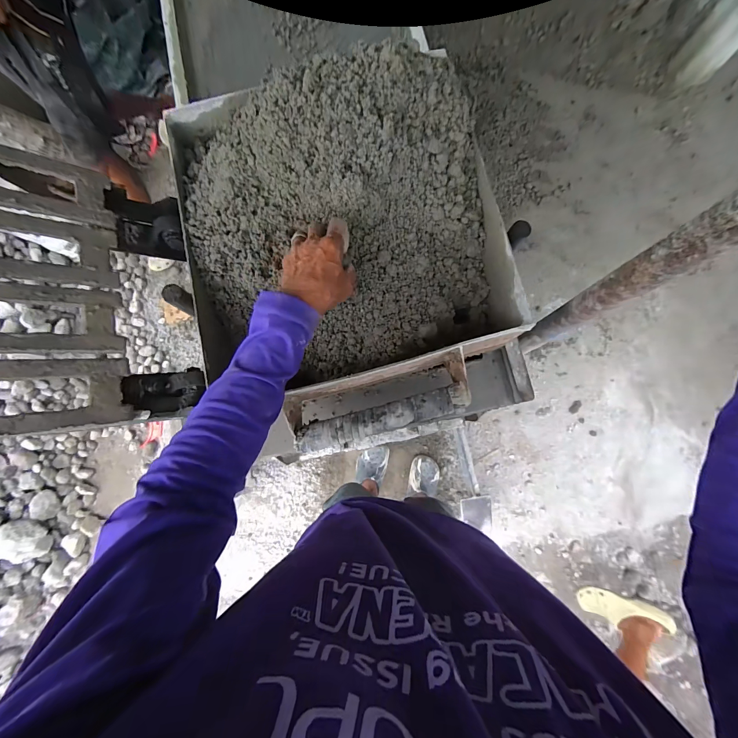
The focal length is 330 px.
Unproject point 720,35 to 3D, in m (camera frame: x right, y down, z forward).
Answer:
(1.584, -1.501, 1.484)

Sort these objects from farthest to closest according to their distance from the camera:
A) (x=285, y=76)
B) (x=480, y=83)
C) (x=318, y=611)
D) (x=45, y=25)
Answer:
(x=480, y=83)
(x=45, y=25)
(x=285, y=76)
(x=318, y=611)

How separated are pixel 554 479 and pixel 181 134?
1582 millimetres

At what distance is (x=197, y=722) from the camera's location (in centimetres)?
15.3

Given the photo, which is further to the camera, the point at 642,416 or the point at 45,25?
the point at 642,416

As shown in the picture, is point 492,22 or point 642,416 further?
point 492,22

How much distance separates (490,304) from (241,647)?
1.756ft

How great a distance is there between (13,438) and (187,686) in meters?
1.717

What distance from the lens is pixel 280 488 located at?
52.99 inches

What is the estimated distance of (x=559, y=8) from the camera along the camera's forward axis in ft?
5.129

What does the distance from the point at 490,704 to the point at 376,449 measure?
3.550 feet

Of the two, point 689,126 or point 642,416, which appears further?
point 689,126

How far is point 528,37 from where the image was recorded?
64.88 inches

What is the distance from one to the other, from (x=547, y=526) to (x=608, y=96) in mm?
2140

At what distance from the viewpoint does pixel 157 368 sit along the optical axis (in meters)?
1.433

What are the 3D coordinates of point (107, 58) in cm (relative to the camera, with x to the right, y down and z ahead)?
(-119.7, -142.2, 150.9)

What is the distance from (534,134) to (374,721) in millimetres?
2165

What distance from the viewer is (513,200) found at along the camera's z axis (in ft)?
5.098

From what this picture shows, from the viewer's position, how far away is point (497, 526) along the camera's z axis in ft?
4.345

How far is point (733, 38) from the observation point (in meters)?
1.488

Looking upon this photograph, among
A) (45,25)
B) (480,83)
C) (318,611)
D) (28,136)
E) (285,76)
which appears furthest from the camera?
(480,83)

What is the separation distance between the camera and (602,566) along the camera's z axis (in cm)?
132.5

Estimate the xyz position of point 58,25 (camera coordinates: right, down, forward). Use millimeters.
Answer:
(-773, -855, 822)
